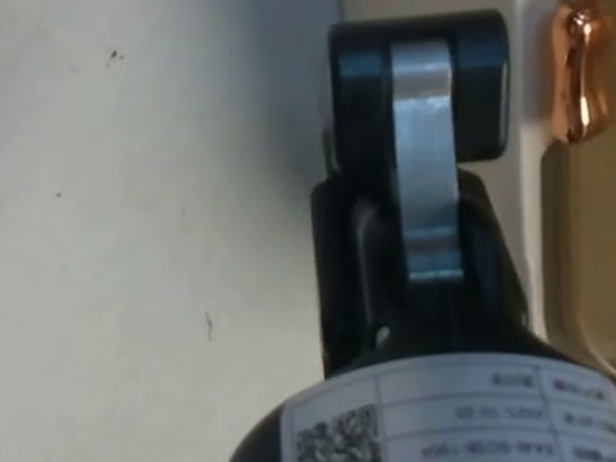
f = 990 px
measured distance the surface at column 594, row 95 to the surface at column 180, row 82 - 17 centimetres
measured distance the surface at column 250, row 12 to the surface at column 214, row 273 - 12 centimetres
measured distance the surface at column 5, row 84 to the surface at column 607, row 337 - 23 centimetres
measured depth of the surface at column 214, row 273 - 44 centimetres
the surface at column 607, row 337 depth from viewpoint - 36 centimetres
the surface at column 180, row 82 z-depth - 39 centimetres
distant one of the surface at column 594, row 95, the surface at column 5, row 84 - the surface at column 5, row 84
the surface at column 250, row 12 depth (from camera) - 39 centimetres
